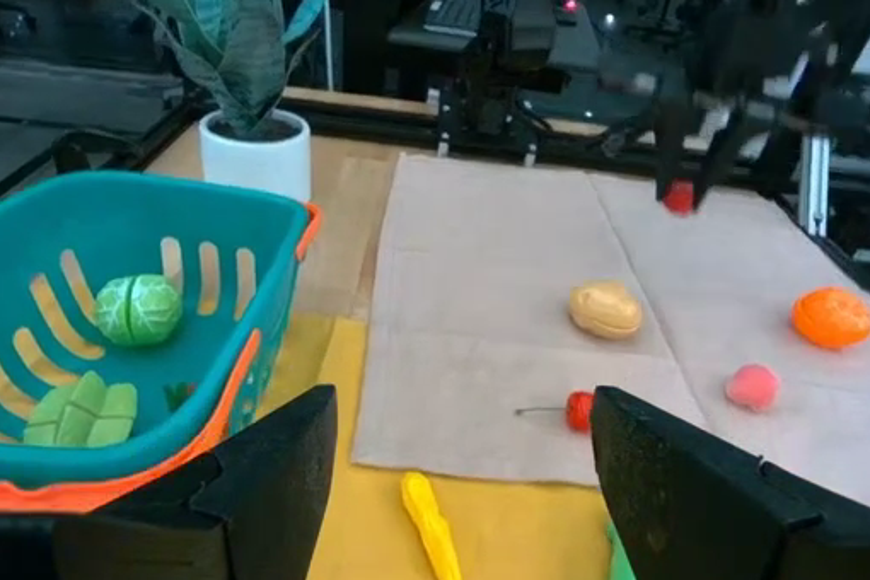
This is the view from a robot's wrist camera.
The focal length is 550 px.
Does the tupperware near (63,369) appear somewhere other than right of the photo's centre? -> yes
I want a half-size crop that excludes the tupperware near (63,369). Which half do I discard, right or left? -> left
